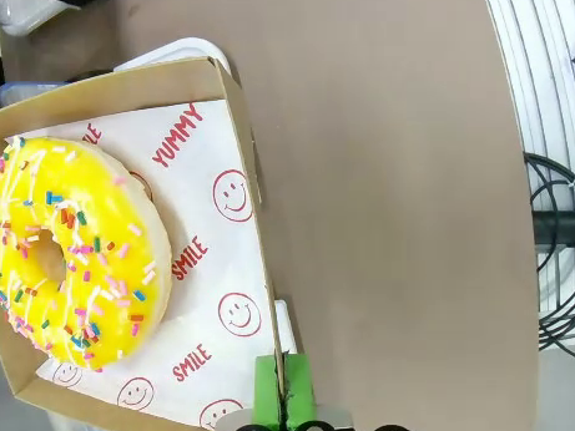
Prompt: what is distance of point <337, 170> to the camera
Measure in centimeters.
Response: 42.9 cm.

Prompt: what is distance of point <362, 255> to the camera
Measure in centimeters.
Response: 43.8 cm.

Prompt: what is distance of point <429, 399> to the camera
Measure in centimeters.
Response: 44.4 cm.

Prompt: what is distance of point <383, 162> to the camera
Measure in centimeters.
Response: 41.6 cm.

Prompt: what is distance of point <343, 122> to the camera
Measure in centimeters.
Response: 41.9 cm.

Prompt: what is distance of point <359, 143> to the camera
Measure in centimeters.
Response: 41.8 cm.

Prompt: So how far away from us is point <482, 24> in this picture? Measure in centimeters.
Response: 36.5 cm.

